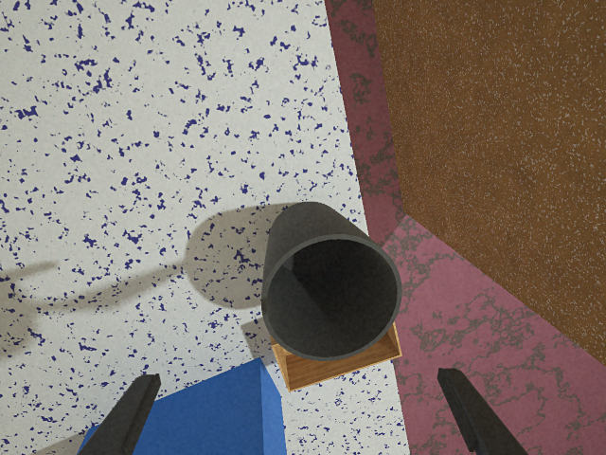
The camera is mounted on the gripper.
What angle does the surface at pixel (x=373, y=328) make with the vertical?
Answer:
3°
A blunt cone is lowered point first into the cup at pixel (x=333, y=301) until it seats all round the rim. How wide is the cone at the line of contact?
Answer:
0.080 m
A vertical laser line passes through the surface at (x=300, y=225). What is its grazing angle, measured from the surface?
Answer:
5°
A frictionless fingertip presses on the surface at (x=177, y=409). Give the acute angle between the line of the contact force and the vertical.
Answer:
90°
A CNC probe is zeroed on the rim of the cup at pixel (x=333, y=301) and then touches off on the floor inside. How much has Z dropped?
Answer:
0.102 m
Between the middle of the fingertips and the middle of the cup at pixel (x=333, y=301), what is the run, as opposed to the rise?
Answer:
0.036 m
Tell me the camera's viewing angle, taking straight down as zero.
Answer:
21°
